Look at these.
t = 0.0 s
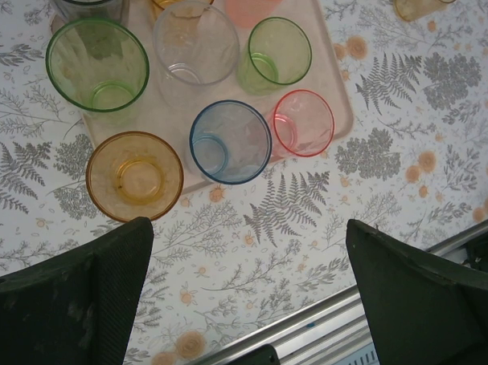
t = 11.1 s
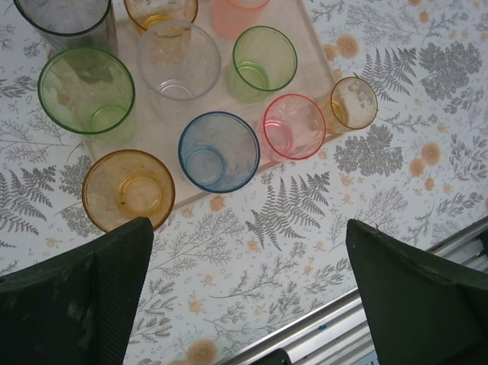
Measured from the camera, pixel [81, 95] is 36.4 centimetres away.
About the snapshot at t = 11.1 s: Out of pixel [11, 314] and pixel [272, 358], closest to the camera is pixel [11, 314].
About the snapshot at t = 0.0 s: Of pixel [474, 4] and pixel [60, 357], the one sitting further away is pixel [474, 4].
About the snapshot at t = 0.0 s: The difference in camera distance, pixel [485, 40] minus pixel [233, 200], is 16.1 centimetres.
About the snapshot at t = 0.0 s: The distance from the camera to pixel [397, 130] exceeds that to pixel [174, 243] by 11.6 centimetres.
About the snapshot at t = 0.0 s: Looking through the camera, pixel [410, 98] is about 55.5 centimetres away.
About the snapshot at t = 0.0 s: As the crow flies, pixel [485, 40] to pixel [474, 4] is 7.3 centimetres.
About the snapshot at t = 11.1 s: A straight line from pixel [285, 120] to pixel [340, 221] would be 18.3 centimetres long.
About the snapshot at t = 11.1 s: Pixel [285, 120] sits 46.3 centimetres from the camera.
